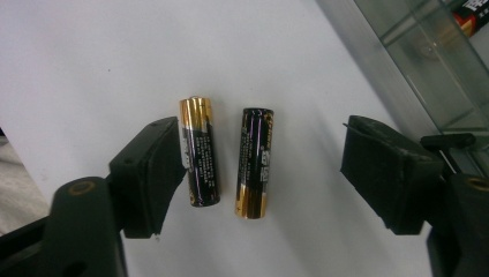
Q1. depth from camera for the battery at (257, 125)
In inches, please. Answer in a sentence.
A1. From the lens, the battery at (257, 125) is about 4.3 in away.

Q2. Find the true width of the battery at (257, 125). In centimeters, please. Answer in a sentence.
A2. Width-wise, the battery at (257, 125) comes in at 1.3 cm.

